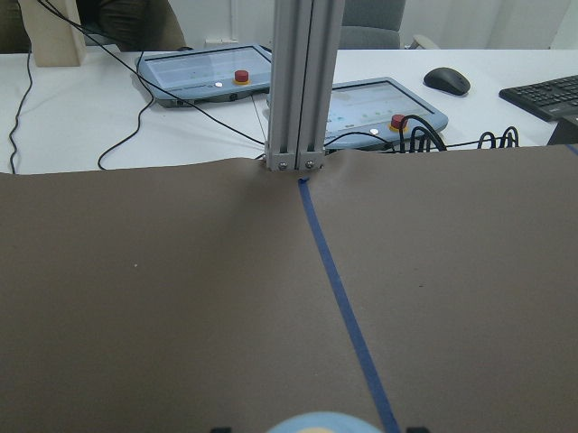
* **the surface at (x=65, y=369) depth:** 28.9 cm
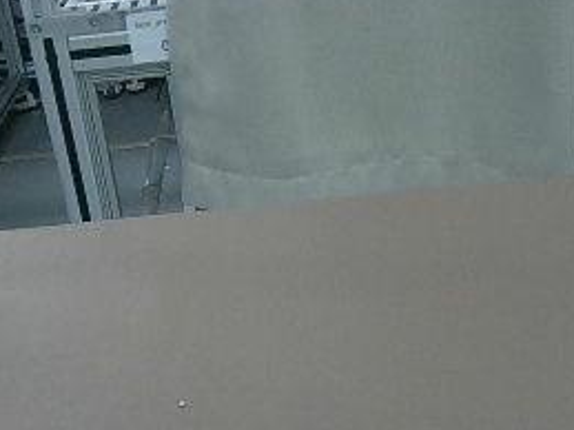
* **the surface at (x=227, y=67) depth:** 103.4 cm
